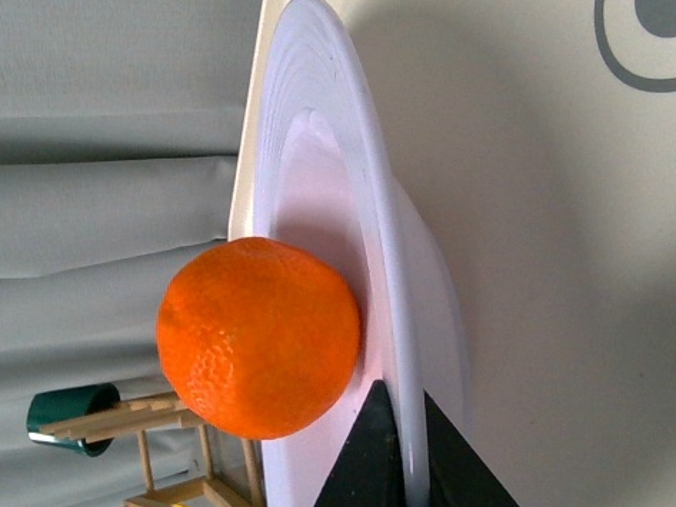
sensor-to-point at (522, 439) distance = 14cm
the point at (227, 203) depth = 39cm
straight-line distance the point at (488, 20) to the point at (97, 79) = 22cm
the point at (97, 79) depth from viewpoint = 28cm
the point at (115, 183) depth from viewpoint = 35cm
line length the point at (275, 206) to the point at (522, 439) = 13cm
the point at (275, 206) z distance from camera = 23cm
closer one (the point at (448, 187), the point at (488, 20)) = The point at (488, 20)
